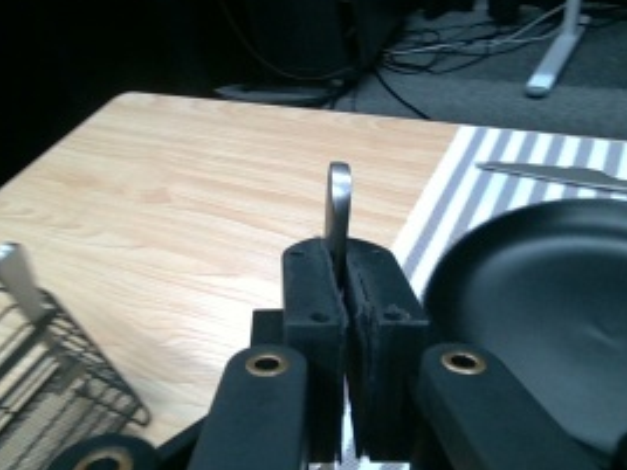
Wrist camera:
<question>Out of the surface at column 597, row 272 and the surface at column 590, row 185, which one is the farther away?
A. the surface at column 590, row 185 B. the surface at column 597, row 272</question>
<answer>A.</answer>
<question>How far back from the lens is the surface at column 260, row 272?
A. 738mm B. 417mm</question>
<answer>B.</answer>
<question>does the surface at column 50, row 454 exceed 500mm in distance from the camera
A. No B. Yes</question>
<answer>A.</answer>
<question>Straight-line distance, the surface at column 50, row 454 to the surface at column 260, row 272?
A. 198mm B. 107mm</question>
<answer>A.</answer>
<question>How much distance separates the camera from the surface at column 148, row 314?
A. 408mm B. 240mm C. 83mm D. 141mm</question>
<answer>A.</answer>
